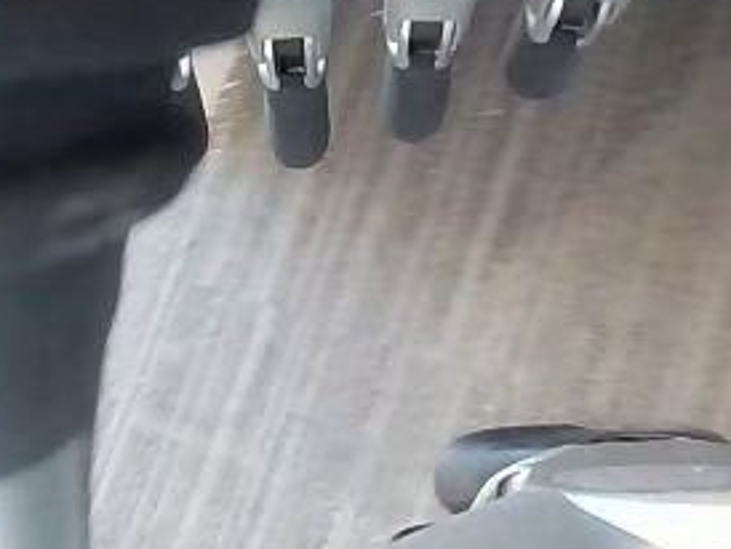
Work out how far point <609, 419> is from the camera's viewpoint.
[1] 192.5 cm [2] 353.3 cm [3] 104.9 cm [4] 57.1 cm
4
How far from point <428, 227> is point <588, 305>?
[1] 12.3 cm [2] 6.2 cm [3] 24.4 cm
1
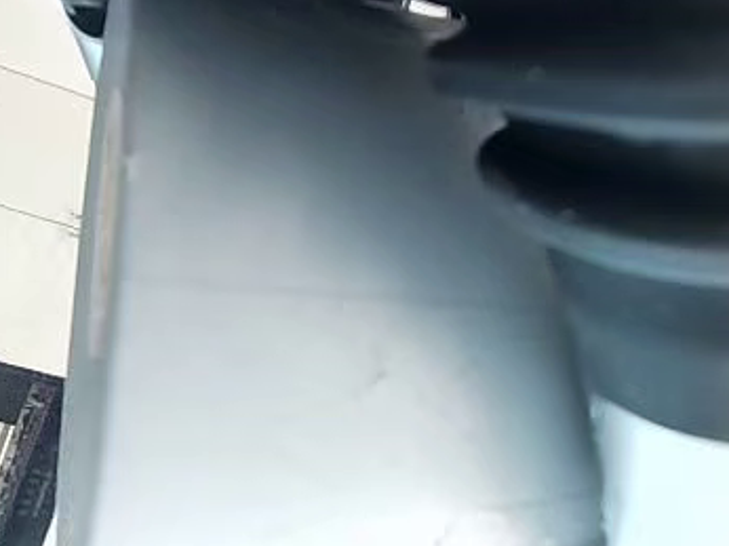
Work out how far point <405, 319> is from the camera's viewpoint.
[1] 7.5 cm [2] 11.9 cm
1
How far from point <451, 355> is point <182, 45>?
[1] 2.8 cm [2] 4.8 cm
2
